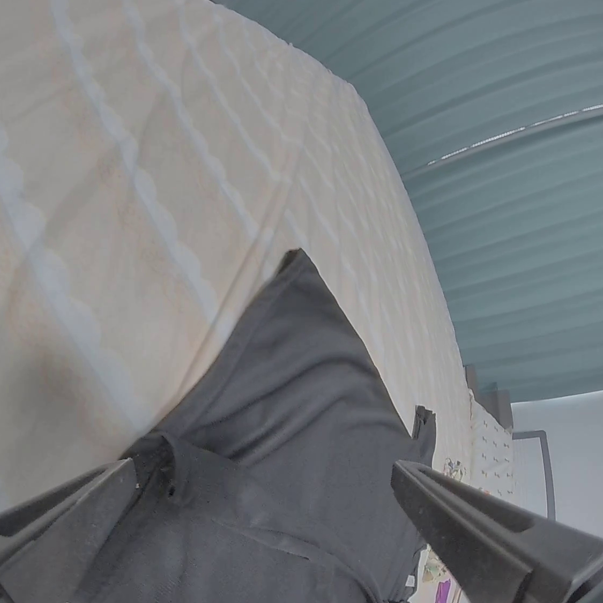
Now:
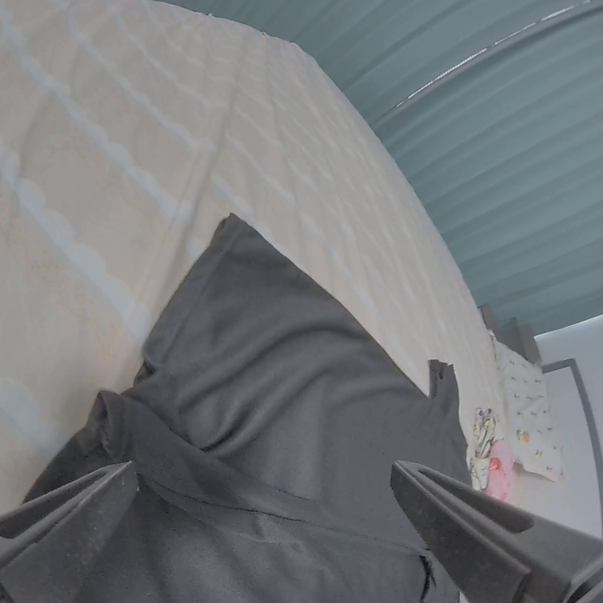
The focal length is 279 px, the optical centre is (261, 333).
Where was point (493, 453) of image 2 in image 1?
hidden
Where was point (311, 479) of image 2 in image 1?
[319, 486]
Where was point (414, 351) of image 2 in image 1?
[406, 395]
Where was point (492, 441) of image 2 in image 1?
hidden
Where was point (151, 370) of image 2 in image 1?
[225, 370]
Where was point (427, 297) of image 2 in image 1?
[423, 349]
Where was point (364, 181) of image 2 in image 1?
[390, 232]
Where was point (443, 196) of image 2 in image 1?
[452, 256]
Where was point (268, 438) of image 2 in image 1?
[296, 443]
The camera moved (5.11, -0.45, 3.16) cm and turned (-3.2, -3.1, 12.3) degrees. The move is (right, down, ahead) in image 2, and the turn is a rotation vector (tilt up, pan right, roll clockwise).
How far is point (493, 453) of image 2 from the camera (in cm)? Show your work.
Match in image 1: hidden, so can't triangulate
Depth by eye ≈ 49.1 cm
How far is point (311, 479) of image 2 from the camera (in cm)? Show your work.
Match in image 1: (319, 486)
Lens distortion: too large to triangulate
Depth by eye ≈ 19.4 cm
